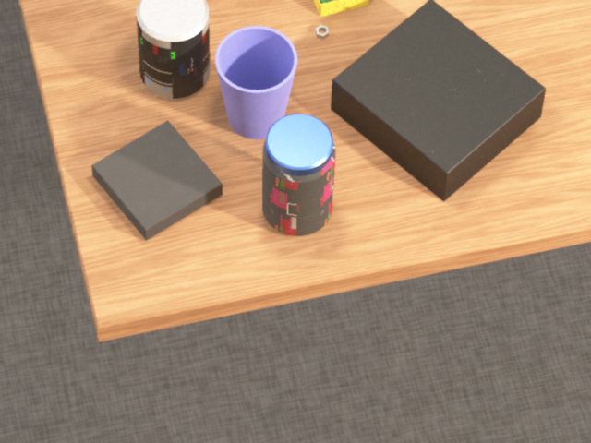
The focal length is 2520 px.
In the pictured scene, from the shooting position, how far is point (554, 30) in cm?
268.9

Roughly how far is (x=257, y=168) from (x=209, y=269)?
131mm

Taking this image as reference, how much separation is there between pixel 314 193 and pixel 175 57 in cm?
21.6

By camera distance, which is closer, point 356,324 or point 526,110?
point 526,110

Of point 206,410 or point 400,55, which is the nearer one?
point 400,55

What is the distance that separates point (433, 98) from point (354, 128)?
9.6 centimetres

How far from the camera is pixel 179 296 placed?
250.7 centimetres

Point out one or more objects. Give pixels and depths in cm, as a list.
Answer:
- box (437,99): 257.3 cm
- can (174,46): 254.9 cm

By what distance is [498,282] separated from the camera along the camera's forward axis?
3.474m

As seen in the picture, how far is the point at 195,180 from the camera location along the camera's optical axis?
2.555 m

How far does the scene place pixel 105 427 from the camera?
334.5cm

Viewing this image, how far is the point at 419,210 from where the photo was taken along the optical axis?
256.5cm

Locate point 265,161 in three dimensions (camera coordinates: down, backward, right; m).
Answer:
(-0.059, -2.466, -0.029)

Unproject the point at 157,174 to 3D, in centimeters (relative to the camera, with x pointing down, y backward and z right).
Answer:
(-4.7, -255.7, -14.0)

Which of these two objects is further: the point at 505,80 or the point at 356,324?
the point at 356,324

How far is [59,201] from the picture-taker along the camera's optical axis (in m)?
3.532

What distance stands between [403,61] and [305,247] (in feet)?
0.736

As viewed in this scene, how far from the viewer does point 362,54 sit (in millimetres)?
2602
